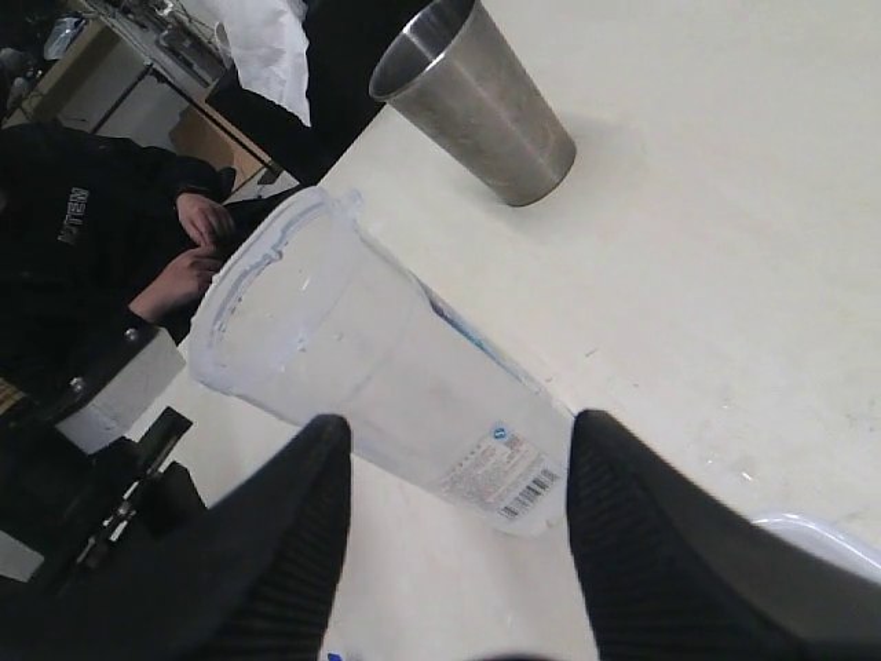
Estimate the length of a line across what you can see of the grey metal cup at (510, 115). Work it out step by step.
Physical size ≈ 13.7 cm
Edge pixels: (403, 31), (572, 164)
Apparent size = √((572 − 403)² + (164 − 31)²) = 215 px
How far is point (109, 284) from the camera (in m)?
1.150
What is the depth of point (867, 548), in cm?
21.7
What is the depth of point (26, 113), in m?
2.688
